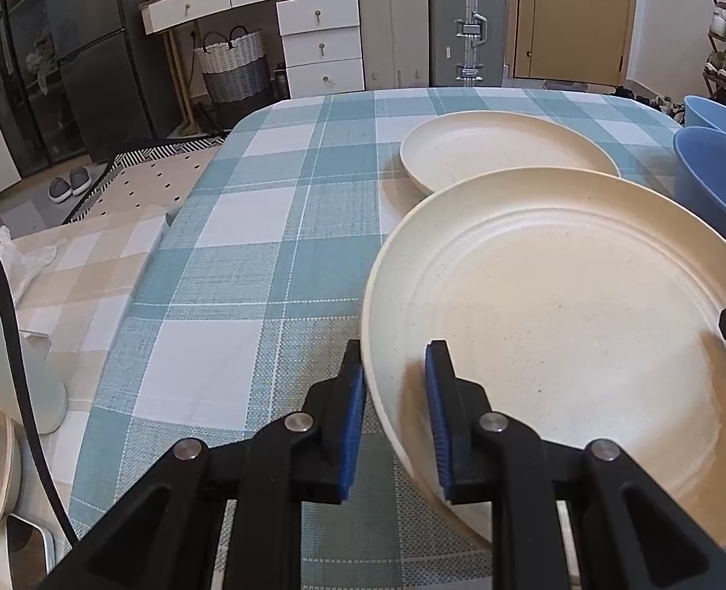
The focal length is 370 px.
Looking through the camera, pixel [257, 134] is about 53.6 centimeters away.
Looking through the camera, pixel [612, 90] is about 226.1 centimeters away.
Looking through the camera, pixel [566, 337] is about 15.9 centimeters away.
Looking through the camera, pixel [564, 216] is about 19.7 centimeters away.
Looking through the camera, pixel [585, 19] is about 189.1 centimeters away.
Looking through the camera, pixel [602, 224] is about 19.1 centimeters away.
